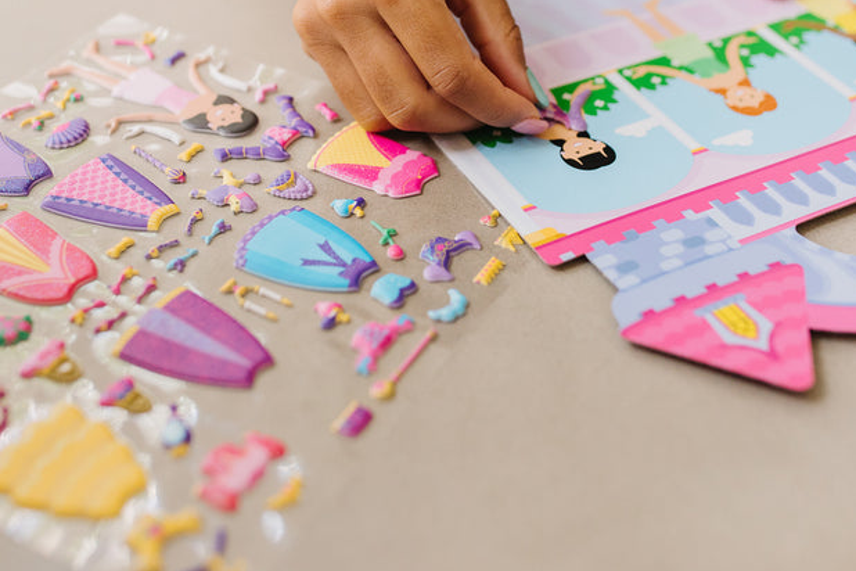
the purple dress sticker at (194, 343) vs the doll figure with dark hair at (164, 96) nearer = The purple dress sticker
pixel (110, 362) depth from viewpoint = 37 cm
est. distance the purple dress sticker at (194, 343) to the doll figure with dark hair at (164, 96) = 10 cm
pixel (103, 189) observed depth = 41 cm
